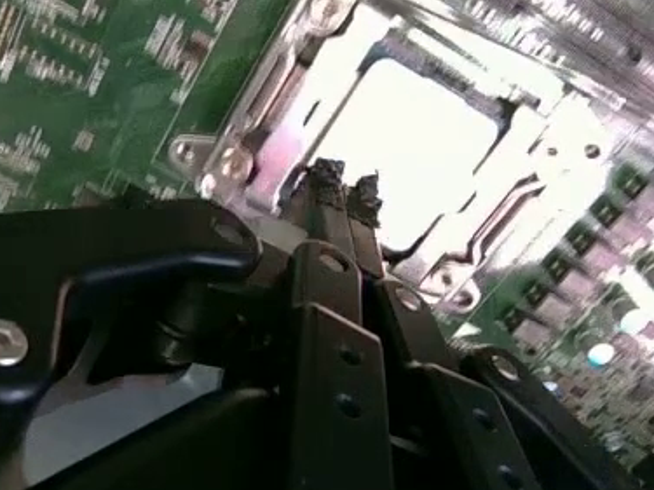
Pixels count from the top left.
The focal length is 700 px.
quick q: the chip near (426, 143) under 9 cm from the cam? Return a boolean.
false
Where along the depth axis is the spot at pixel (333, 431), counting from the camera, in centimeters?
roughly 7.7 cm
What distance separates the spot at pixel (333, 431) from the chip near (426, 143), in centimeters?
roughly 11.6 cm
